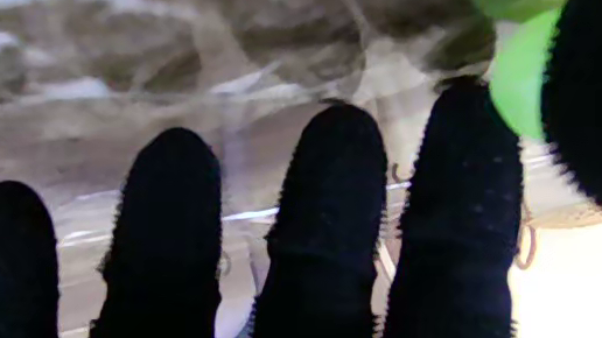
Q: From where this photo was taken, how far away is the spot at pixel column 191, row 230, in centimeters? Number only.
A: 9.4
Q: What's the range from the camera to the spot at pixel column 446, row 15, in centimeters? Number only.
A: 9.7
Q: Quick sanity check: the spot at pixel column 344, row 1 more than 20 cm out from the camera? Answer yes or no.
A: no
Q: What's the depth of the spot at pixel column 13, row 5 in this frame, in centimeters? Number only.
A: 6.9
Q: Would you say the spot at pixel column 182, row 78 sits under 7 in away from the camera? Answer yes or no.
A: yes
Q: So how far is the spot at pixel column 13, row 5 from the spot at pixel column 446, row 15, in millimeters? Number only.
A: 59
